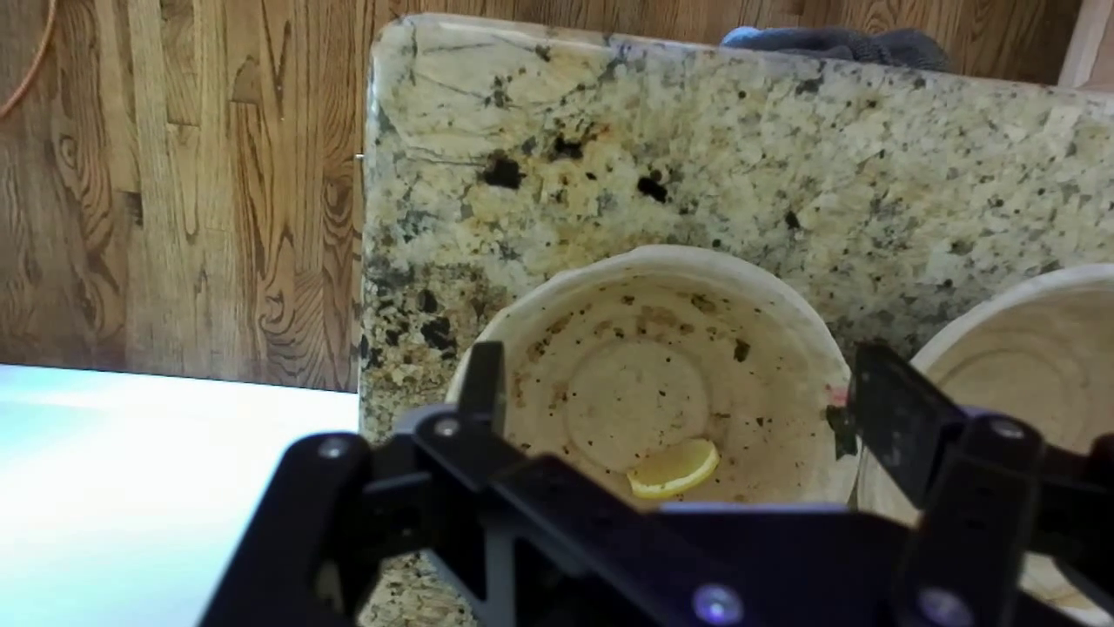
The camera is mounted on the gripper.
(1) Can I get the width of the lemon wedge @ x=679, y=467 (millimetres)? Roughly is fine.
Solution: 25 mm.
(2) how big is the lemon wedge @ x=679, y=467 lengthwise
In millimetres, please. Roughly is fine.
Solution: 52 mm.
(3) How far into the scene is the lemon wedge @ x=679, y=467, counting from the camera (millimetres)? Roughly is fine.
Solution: 363 mm.
